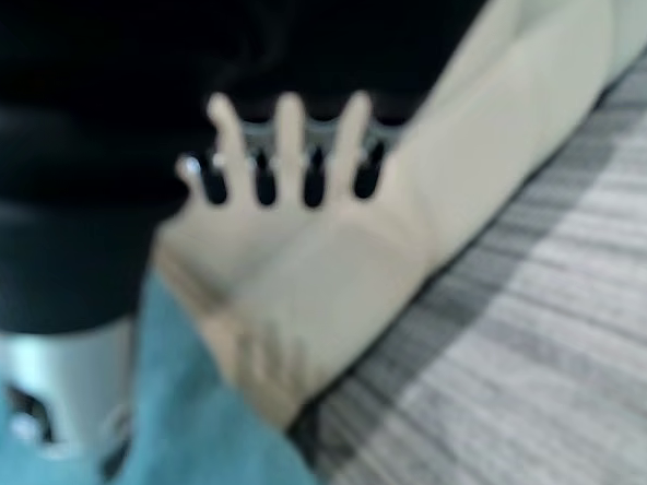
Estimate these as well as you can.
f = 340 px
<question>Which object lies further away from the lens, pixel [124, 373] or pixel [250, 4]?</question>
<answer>pixel [124, 373]</answer>
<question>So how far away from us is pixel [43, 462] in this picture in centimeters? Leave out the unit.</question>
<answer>12</answer>
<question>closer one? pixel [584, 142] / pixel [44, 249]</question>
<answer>pixel [44, 249]</answer>
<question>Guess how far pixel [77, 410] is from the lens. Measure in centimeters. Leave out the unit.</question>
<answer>8</answer>
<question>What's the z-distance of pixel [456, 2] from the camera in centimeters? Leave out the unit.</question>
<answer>7</answer>
